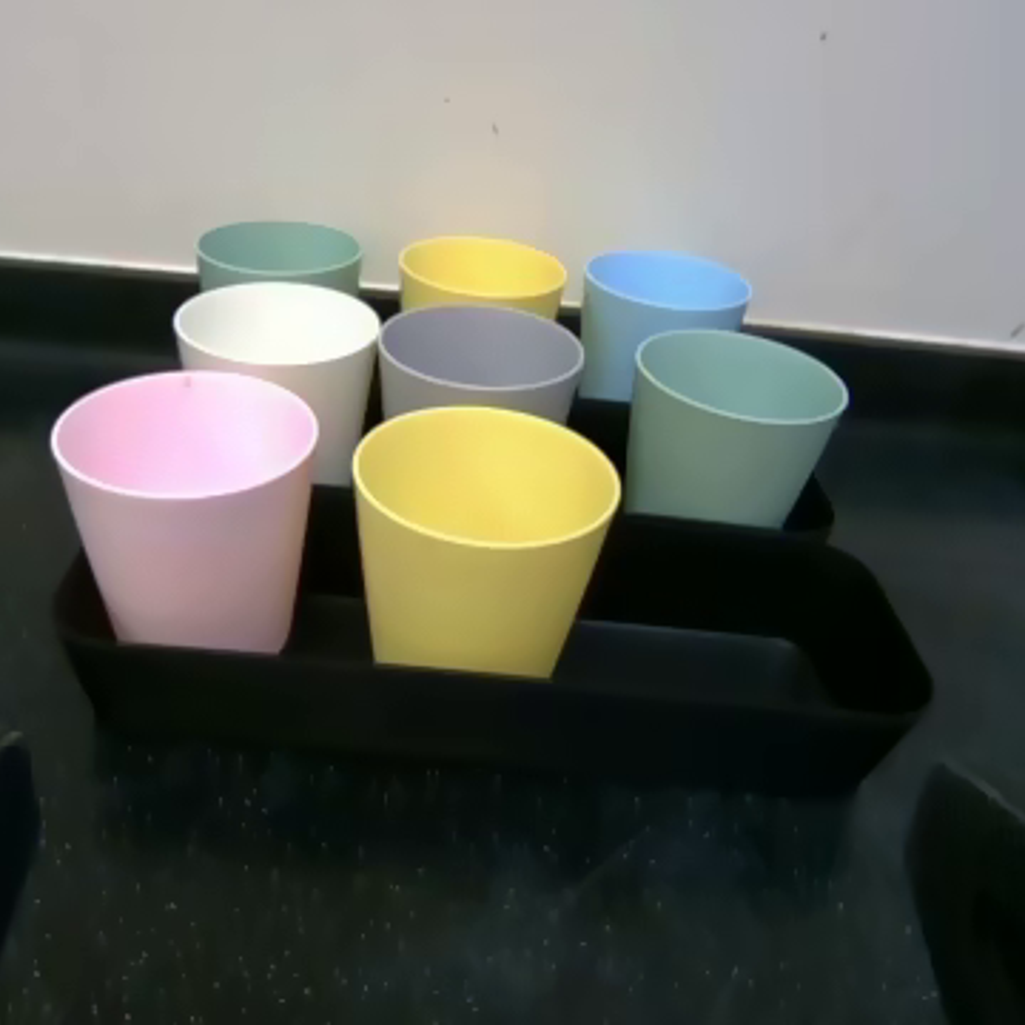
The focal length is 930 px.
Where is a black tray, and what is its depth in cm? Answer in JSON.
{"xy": [693, 653], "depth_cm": 33.7}
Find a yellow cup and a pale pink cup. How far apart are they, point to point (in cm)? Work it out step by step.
Yellow cup: pixel (485, 485), depth: about 29.4 cm
Pale pink cup: pixel (180, 445), depth: about 29.7 cm
Difference in the image plane: about 9.9 cm
Depth difference = 29.7 - 29.4 = 0.3 cm
Total distance = sqrt(difference in the image plane^2 + depth difference^2) = sqrt(9.9^2 + 0.3^2) = 9.9 cm
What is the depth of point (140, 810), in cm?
26.2
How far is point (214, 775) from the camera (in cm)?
27.4
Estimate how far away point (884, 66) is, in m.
0.421
